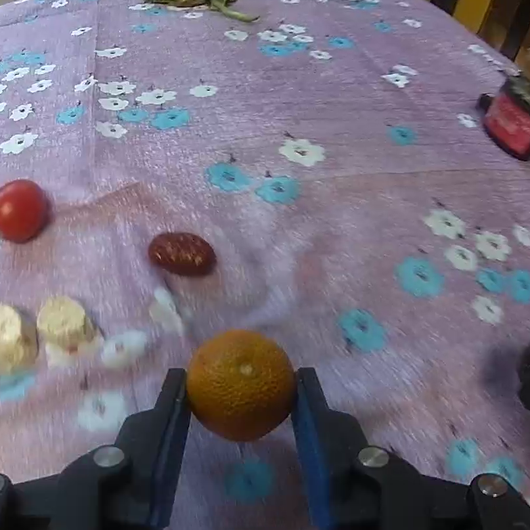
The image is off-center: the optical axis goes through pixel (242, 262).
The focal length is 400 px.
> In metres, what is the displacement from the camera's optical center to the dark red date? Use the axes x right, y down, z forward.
(-0.025, -0.009, 0.174)
